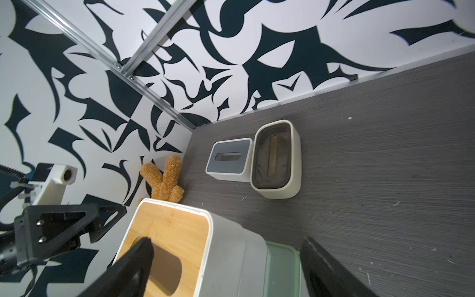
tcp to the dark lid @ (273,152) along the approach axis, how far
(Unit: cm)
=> 34.6
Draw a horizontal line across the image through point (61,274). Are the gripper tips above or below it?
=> above
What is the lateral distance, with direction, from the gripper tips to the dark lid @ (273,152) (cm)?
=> 11.8 right
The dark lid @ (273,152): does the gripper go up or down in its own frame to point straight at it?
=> down
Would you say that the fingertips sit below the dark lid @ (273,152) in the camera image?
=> yes
